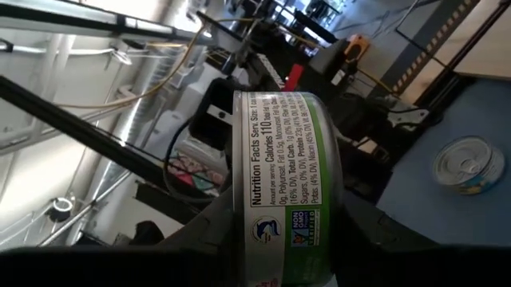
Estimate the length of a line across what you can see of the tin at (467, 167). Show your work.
Physical size ≈ 8.0 cm
Endpoints: (456, 190), (482, 138)
Apparent size = √((482 − 456)² + (190 − 138)²) = 58 px
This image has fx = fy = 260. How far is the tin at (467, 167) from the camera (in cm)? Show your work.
Distance from the camera = focal length × physical size ÷ apparent size = 260 × 8.0 ÷ 58 = 35.9 cm
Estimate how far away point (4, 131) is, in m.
2.276
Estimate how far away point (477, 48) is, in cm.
45.0
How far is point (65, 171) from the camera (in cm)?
342.0
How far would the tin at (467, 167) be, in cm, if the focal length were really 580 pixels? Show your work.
Distance from the camera = focal length × physical size ÷ apparent size = 580 × 8.0 ÷ 58 = 80.0 cm
